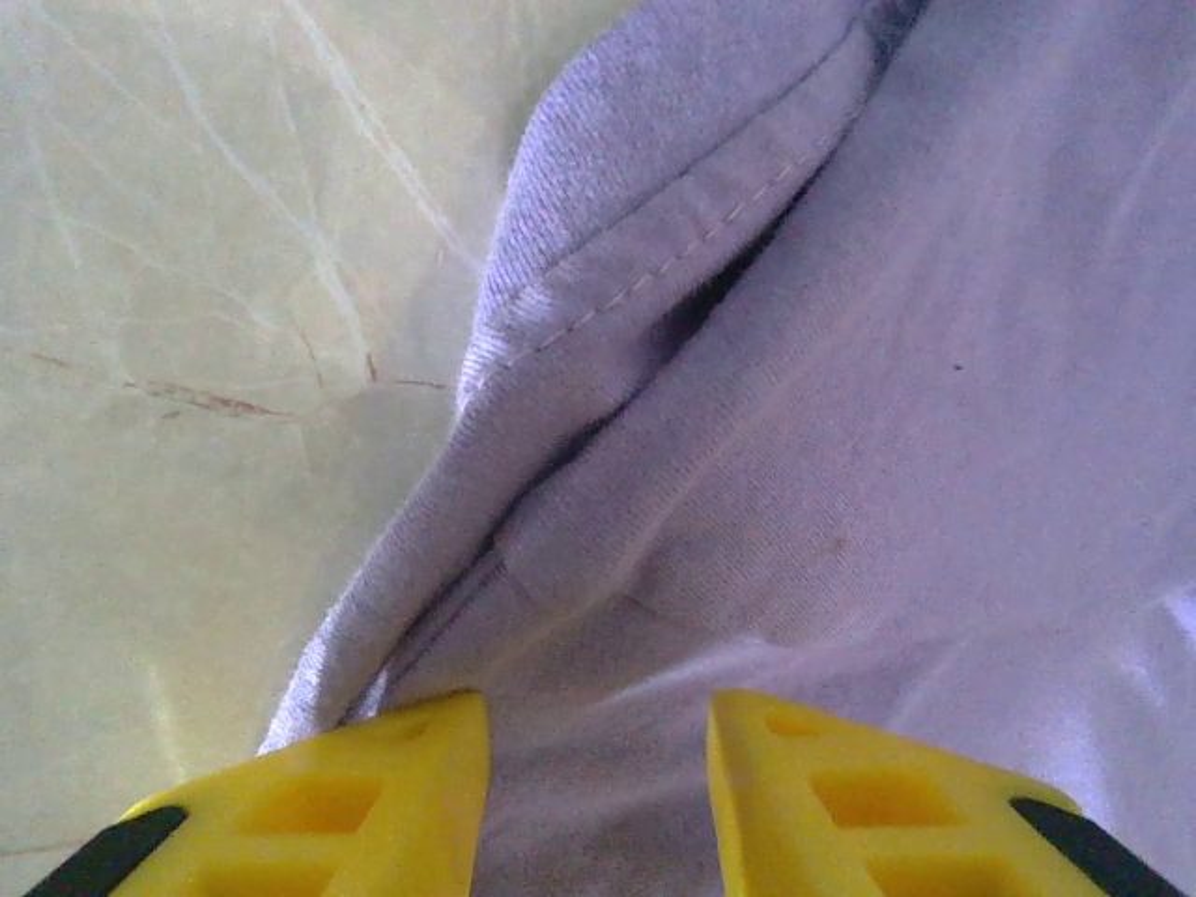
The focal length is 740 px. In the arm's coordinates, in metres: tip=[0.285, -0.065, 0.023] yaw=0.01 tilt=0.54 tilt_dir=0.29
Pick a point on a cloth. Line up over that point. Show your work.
Cloth: at (825, 428)
Spot straight below the gripper: (583, 717)
Gap right in the image ≈ 0.035 m
Gap up in the image ≈ 0.035 m
Image right, in the arm's axes = (cos(yaw), sin(yaw)) = (cos(0.01), sin(0.01)) = (1.000, 0.010)
Image up, in the arm's axes = (-sin(yaw), cos(yaw)) = (-0.010, 1.000)
Move = gap right * image right + gap up * image up = 0.035 * (1.000, 0.010) + 0.035 * (-0.010, 1.000) = (0.035, 0.035) m
Target = tip + move = (0.285, -0.065) + (0.035, 0.035) = (0.320, -0.030) m
Distance to move = sqrt(0.035^2 + 0.035^2) = 0.049 m
Lined up before moving (within 0.02 m)? 0.049 >= 0.02, so no
